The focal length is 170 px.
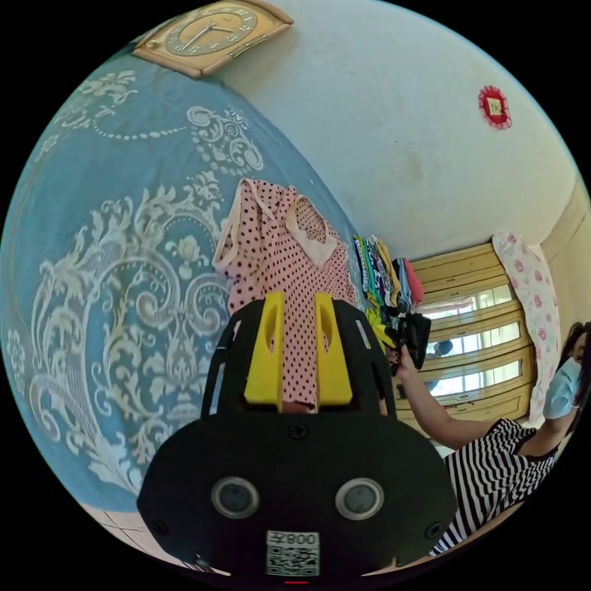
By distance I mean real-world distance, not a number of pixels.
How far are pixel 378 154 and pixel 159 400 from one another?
997 mm

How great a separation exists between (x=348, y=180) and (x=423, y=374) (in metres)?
1.642

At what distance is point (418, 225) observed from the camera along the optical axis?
3.256 feet

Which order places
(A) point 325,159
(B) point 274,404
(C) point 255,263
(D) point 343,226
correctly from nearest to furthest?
(B) point 274,404 → (C) point 255,263 → (A) point 325,159 → (D) point 343,226

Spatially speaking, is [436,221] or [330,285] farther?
[436,221]

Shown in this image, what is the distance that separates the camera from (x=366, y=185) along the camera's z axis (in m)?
0.736

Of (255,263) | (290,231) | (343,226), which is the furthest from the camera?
(343,226)

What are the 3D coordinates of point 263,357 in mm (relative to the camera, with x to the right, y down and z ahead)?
(-16, 26, 77)

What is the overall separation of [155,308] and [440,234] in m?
1.698

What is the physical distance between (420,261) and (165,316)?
74.92 inches

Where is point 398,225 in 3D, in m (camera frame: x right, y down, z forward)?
(0.701, -0.524, 1.016)

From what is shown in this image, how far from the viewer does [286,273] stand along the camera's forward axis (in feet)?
1.113

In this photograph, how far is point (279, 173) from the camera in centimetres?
40.3

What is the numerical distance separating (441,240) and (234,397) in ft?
5.786

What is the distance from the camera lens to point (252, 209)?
0.908ft

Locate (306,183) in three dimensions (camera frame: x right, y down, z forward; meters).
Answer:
(0.031, -0.417, 0.534)

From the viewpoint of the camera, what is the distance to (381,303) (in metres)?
1.008

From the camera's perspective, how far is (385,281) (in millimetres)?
805

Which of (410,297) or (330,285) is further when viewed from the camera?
(410,297)

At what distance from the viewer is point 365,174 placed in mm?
670

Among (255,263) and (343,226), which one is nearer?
(255,263)

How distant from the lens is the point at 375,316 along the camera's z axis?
0.907 m

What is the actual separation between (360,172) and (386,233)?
592 millimetres
